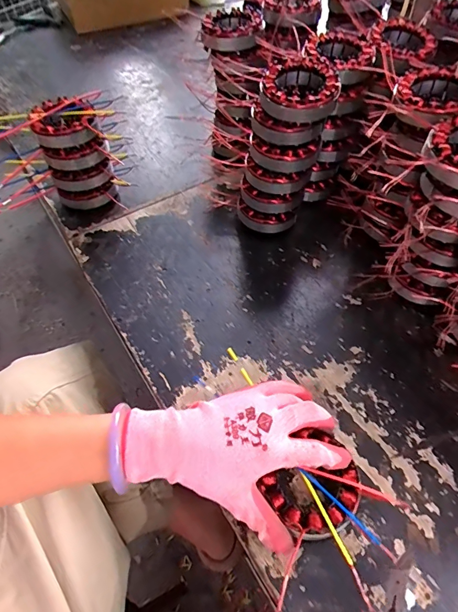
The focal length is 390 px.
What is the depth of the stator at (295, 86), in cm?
45.0
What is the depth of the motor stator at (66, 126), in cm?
53.5
